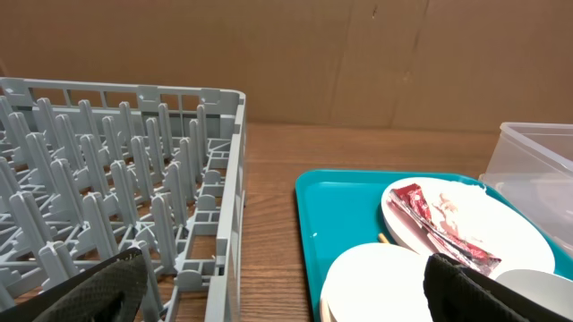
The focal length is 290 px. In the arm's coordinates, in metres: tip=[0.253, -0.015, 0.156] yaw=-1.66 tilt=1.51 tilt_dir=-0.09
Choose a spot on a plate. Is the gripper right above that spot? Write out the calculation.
Plate: at (512, 238)
Where the gripper would land: below the picture
Gap right in the picture ≈ 0.292 m
Gap up in the picture ≈ 0.195 m
Picture right, in the arm's axes = (cos(yaw), sin(yaw)) = (cos(-1.66), sin(-1.66)) = (-0.089, -0.996)
Picture up, in the arm's axes = (-sin(yaw), cos(yaw)) = (0.996, -0.089)
Move = gap right * picture right + gap up * picture up = 0.292 * (-0.089, -0.996) + 0.195 * (0.996, -0.089) = (0.168, -0.308) m
Target = tip + move = (0.253, -0.015) + (0.168, -0.308) = (0.421, -0.323) m
Length of the move = sqrt(0.168^2 + (-0.308)^2) = 0.351 m
Lined up (within 0.02 m)? 0.351 >= 0.02, so no
